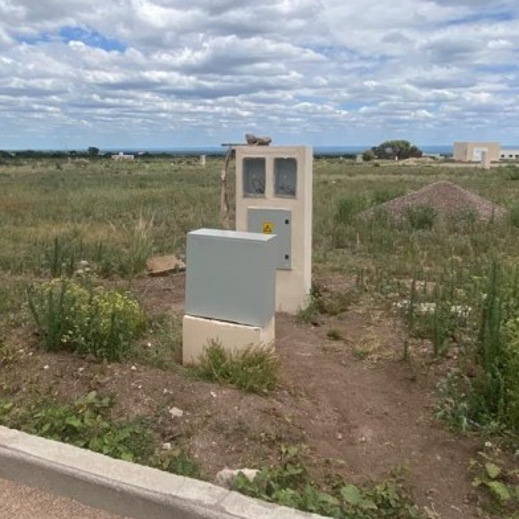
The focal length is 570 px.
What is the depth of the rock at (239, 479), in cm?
299.4
